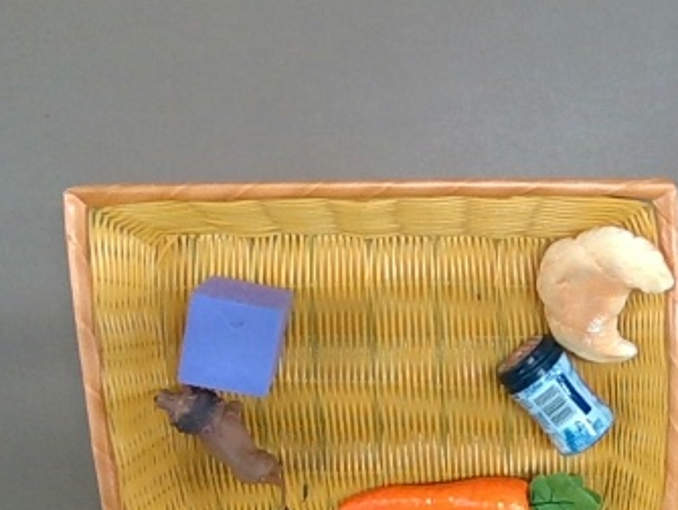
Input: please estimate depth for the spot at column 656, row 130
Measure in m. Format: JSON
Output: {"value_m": 0.543}
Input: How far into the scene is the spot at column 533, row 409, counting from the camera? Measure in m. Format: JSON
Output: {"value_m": 0.522}
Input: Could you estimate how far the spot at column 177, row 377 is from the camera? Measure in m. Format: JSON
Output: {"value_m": 0.582}
